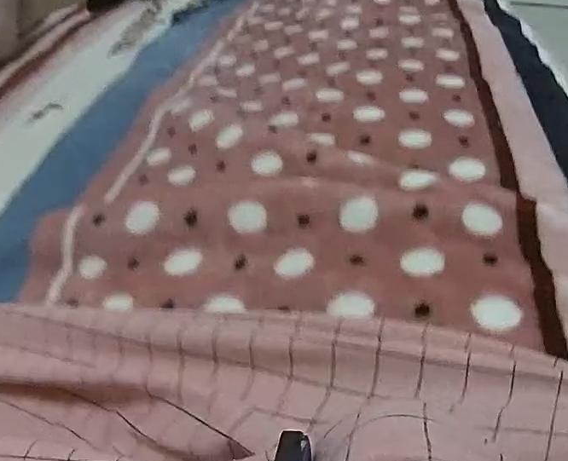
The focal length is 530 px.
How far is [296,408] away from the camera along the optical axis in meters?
0.175

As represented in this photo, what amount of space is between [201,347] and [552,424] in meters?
0.132

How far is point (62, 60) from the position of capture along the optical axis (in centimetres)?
67.7

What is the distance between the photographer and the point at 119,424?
19.1cm

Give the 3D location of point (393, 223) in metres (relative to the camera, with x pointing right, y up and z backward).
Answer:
(0.052, 0.004, -0.246)

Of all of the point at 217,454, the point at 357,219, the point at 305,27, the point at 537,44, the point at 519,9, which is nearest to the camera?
the point at 217,454

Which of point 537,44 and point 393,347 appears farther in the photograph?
point 537,44

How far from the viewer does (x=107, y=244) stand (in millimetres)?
284

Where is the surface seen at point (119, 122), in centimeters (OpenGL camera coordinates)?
(-14.2, 9.6, -43.4)

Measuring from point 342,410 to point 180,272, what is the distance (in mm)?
120

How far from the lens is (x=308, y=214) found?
0.266m

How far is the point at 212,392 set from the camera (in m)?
0.188

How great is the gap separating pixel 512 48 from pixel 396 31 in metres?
0.111

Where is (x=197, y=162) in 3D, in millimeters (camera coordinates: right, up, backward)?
(-56, 45, -338)

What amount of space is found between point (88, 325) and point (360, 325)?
0.124 metres

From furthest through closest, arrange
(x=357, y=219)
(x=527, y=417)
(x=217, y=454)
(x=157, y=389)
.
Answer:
1. (x=357, y=219)
2. (x=157, y=389)
3. (x=217, y=454)
4. (x=527, y=417)

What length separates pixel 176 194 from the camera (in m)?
0.296

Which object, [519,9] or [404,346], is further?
[519,9]

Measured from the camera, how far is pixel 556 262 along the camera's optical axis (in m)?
0.210

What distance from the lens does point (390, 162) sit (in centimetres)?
29.2

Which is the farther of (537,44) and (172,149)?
(537,44)

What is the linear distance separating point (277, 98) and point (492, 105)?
15.7cm

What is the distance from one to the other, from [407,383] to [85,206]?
22.1cm
